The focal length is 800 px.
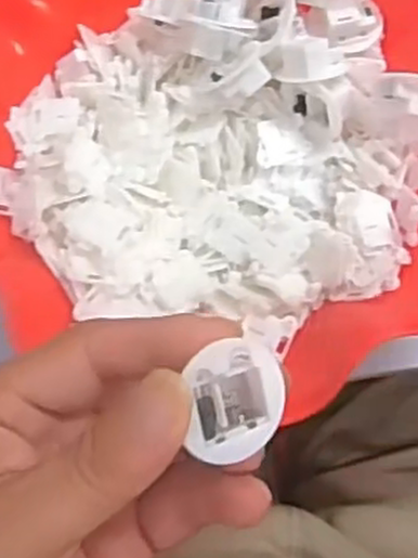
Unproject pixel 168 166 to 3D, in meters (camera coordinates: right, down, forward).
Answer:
(-0.017, -0.048, 0.342)

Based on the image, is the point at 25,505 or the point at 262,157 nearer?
the point at 25,505

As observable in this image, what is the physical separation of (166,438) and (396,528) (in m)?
0.273

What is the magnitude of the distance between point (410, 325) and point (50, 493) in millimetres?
146

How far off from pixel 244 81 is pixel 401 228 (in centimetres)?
8.9

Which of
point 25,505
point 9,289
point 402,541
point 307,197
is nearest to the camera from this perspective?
point 25,505

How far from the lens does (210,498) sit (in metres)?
0.249

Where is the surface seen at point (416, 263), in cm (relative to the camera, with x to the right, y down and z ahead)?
(8.3, -0.6, 32.0)

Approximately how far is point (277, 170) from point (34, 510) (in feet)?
0.583

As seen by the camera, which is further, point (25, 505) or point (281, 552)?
point (281, 552)

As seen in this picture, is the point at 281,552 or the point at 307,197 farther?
the point at 281,552

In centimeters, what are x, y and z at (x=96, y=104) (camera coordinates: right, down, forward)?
(-4.9, -7.6, 34.7)

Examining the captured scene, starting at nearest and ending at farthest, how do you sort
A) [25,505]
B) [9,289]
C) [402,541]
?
1. [25,505]
2. [9,289]
3. [402,541]

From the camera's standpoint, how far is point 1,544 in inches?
8.44

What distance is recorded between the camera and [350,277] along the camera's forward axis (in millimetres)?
324

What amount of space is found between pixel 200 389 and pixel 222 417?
1.0cm

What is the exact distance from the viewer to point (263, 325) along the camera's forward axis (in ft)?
1.048

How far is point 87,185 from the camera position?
0.330 metres

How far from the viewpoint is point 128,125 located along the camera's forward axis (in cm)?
33.3

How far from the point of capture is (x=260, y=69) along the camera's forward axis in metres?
0.326

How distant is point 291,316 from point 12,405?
0.122 metres

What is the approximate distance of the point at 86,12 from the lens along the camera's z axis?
1.189ft

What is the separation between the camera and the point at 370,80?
0.330 meters
